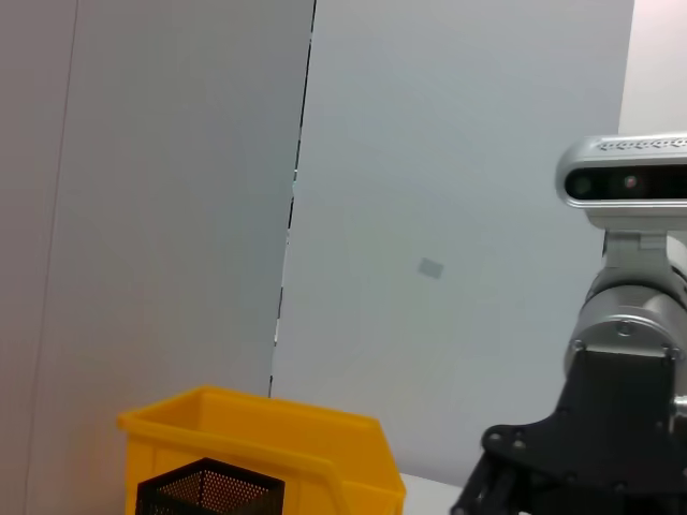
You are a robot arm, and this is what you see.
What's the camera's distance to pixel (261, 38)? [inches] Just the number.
29.3
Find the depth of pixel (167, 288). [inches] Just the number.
25.6
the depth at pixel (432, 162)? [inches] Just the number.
32.3
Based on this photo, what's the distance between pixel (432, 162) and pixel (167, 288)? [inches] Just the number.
14.4
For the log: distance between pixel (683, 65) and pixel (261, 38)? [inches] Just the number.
19.4
